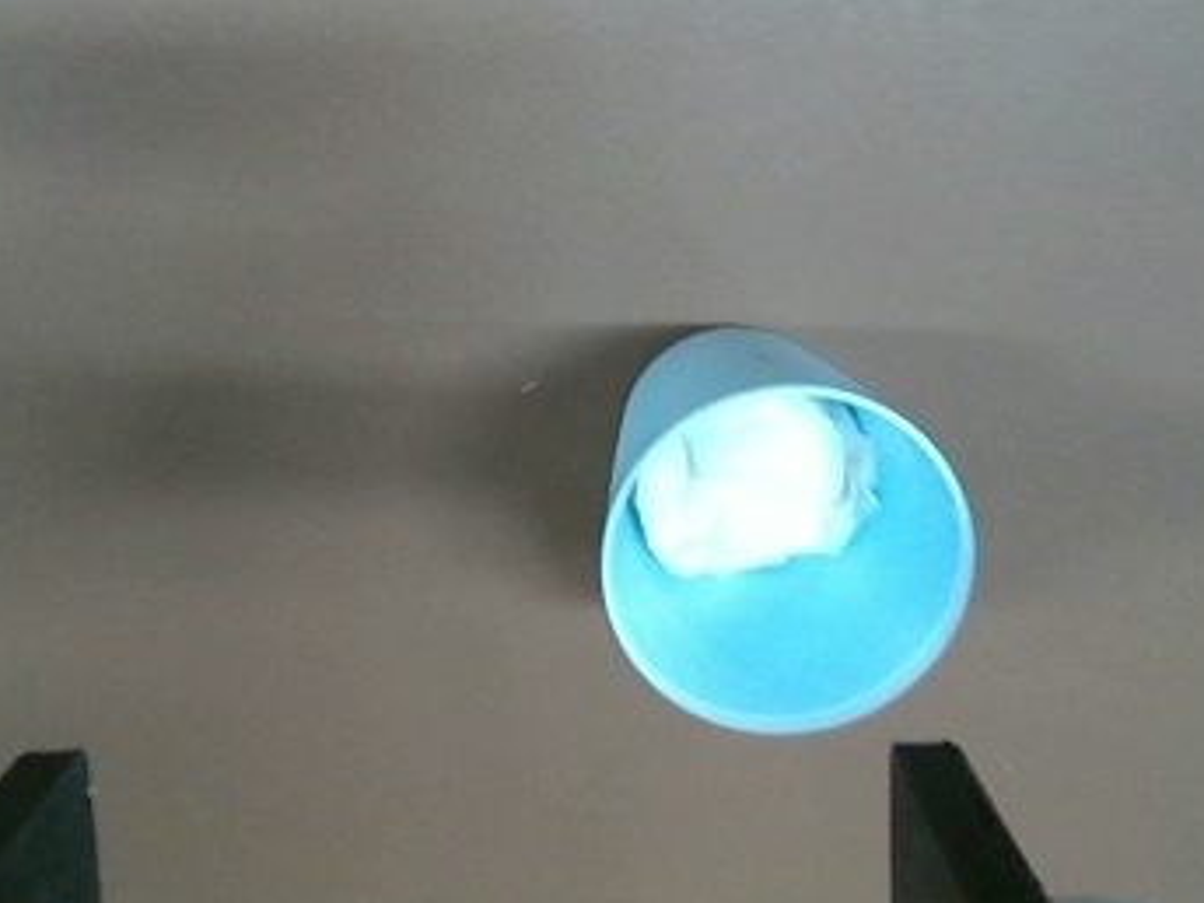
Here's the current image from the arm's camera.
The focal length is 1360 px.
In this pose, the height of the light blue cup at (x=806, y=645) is 7.3 centimeters.
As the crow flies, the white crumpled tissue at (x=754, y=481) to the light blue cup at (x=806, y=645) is 4.0 centimeters.
